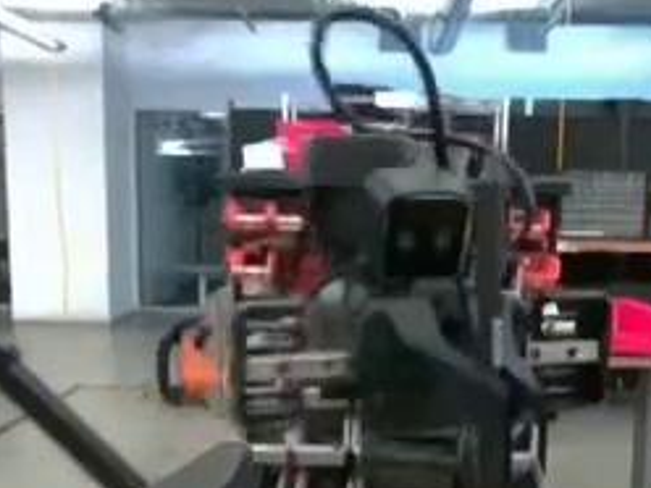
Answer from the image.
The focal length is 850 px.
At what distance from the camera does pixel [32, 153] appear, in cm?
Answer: Roughly 567.3 centimetres
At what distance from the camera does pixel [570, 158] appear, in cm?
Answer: Roughly 453.6 centimetres
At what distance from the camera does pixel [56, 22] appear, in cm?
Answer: Roughly 564.2 centimetres
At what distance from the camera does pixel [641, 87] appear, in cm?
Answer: Roughly 502.8 centimetres
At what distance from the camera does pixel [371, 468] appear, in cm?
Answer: Roughly 58.4 centimetres
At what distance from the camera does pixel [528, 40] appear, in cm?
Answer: Roughly 516.2 centimetres
